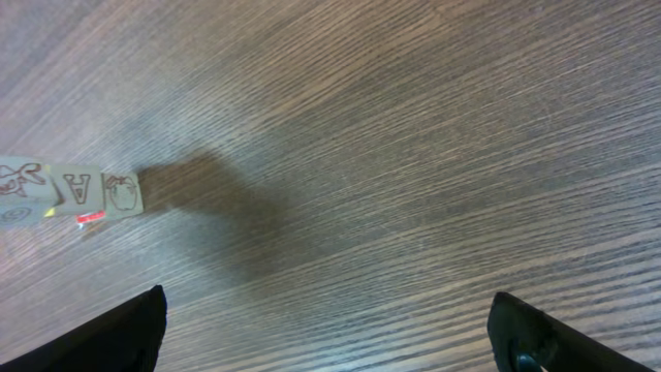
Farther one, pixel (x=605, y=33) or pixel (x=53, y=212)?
pixel (x=53, y=212)

